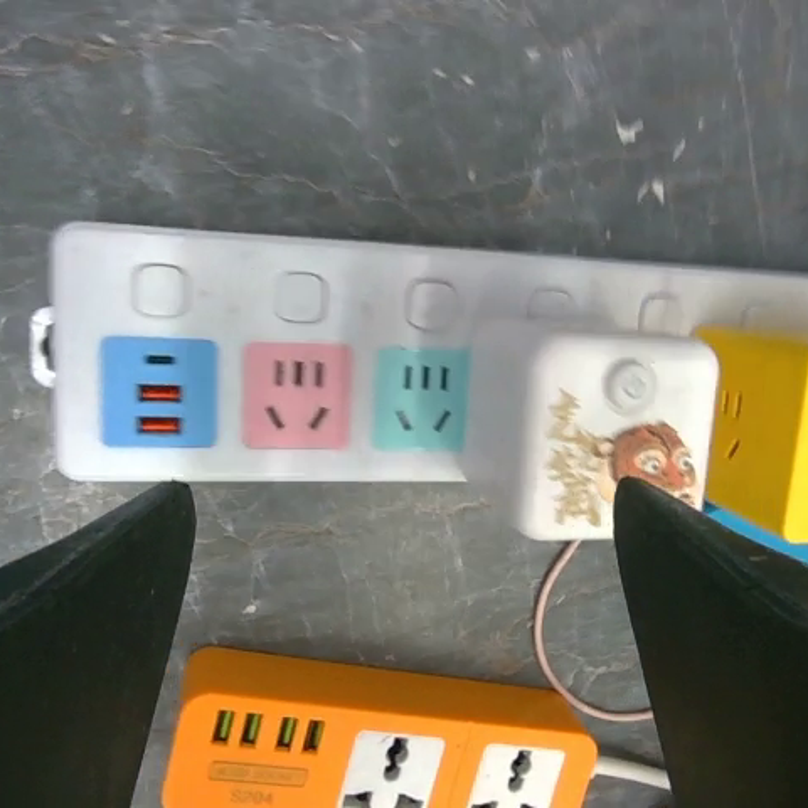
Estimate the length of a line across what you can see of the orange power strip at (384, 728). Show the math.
True size ≈ 15.0 cm
Opposite edges: (177, 728), (583, 728)
Size in the image = 583 − 177 = 406 px
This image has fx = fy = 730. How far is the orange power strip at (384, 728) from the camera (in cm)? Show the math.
Distance = focal length × true size / size in the image = 730 × 15.0 / 406 = 27.0 cm
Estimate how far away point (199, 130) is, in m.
0.240
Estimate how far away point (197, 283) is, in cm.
21.9
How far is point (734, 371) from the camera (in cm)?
23.1
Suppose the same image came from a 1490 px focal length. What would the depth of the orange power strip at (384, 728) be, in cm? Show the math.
Distance = focal length × true size / size in the image = 1490 × 15.0 / 406 = 55.0 cm
